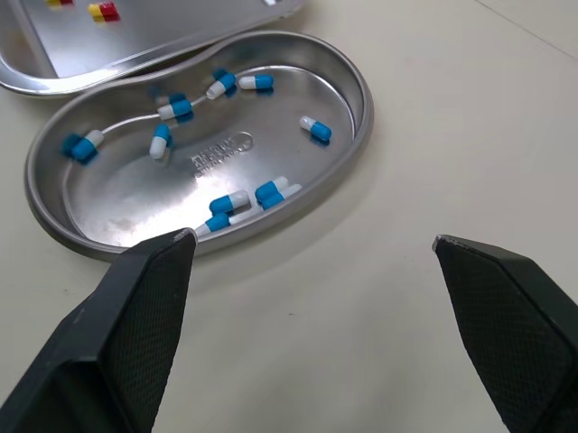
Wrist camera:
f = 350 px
depth of the point at column 361, row 247
Answer in millimeters. No need to be exact. 176 millimetres.
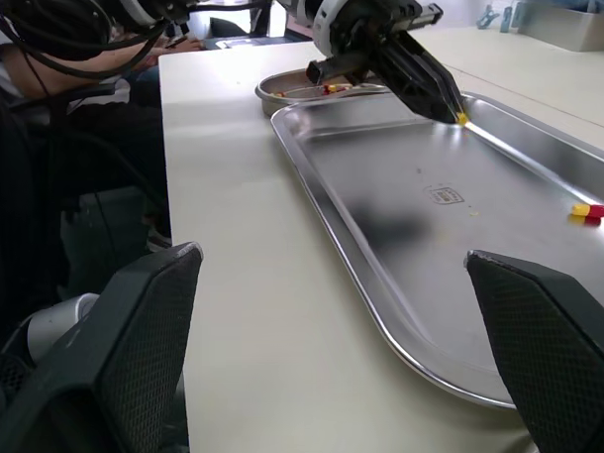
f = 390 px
depth of the point at column 429, row 232
Answer in millimeters. No need to be exact. 242 millimetres.
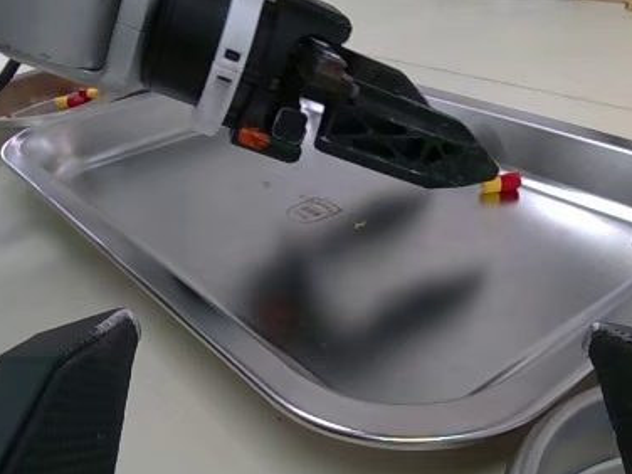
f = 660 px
depth of the point at column 308, row 390
Answer in millimeters. No need to be exact. 175 millimetres.
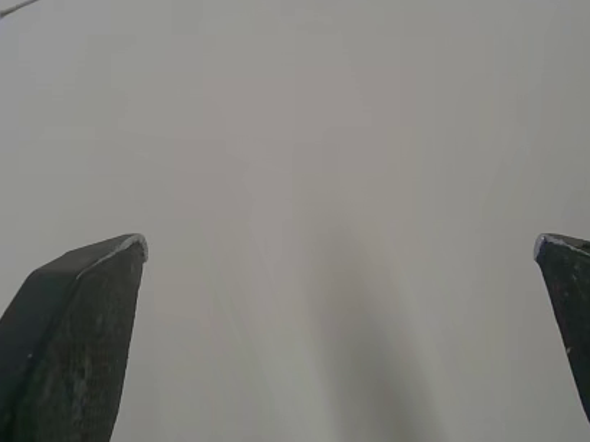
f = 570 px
depth of the point at column 269, row 222
Answer in millimeters. No need to be exact. 212 millimetres.
